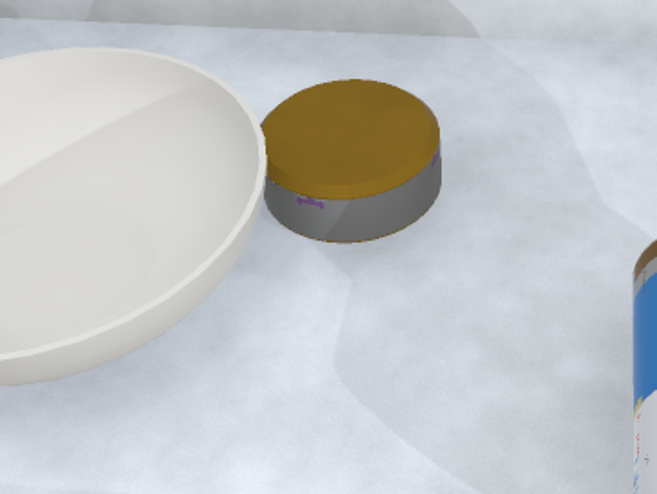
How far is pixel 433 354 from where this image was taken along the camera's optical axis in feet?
1.449

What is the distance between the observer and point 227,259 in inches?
16.77

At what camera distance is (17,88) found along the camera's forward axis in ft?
1.751

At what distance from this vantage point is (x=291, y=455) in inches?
16.35

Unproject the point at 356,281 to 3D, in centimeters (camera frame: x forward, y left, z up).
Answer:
(47.6, -1.3, -1.5)

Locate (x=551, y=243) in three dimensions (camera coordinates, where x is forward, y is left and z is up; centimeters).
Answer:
(47.9, -10.0, 0.2)

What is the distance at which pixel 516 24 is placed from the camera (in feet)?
1.928

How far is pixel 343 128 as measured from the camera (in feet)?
1.630

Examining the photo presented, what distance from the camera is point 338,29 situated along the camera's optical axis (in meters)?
0.615

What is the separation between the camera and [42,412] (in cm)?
44.5
